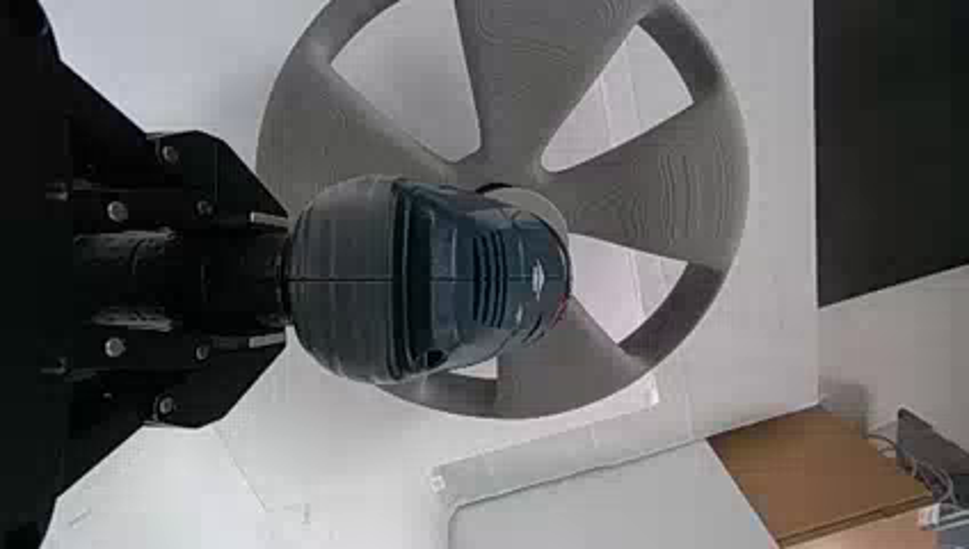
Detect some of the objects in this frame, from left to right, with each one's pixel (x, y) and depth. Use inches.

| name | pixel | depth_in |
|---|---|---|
| gray spoked wheel | [677, 191] | 10.5 |
| brown cardboard box | [810, 476] | 42.9 |

